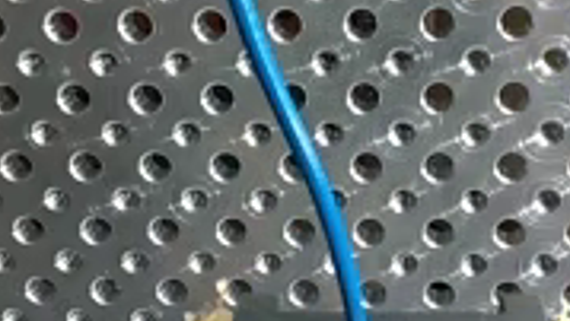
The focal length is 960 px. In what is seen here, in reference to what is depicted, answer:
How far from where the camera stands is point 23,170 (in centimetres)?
28.6

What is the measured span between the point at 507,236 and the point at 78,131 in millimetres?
125

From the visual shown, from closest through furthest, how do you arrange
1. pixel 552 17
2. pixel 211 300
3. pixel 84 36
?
1. pixel 552 17
2. pixel 84 36
3. pixel 211 300

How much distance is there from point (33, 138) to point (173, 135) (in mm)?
40

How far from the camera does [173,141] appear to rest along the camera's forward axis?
272 mm

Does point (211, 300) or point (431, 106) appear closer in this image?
point (431, 106)

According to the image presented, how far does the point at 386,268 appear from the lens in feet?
0.904

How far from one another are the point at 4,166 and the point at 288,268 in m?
0.086

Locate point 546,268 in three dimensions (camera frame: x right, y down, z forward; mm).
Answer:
(75, 31, 270)

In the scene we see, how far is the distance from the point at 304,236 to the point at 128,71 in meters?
0.067

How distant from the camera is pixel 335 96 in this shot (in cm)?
26.0

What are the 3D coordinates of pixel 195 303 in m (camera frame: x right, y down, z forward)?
(-0.027, 0.043, 0.290)

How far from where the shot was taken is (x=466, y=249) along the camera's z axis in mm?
269

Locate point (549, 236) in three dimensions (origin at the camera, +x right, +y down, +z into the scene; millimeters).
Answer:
(74, 21, 264)

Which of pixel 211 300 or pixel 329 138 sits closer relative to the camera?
pixel 329 138

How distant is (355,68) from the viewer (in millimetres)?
256

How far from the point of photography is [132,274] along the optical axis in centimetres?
29.0

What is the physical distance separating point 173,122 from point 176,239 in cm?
3.6

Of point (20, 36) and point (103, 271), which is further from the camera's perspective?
point (103, 271)

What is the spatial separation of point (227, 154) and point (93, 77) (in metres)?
0.041

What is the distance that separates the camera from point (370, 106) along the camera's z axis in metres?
0.262

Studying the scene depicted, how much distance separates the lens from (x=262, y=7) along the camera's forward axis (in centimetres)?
25.4

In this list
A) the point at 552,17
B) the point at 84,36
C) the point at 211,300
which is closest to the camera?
the point at 552,17
